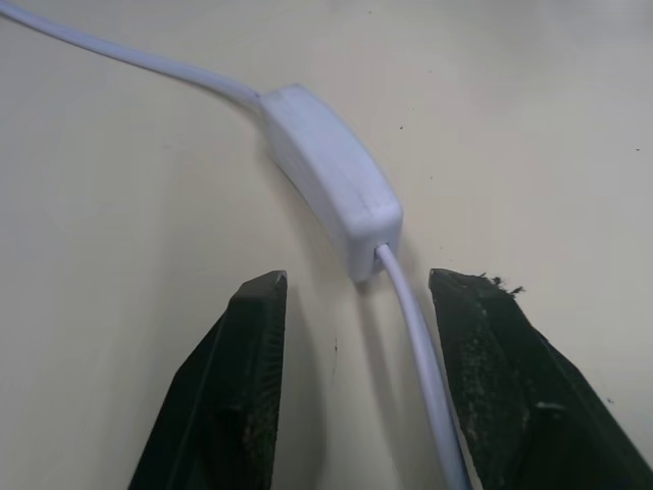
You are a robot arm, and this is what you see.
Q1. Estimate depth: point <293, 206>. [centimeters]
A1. 12.8

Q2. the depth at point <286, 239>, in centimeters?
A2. 12.2

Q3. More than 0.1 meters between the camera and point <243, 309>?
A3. No

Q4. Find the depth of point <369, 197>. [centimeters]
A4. 9.6

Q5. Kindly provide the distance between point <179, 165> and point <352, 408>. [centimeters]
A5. 9.6

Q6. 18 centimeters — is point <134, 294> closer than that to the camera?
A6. Yes

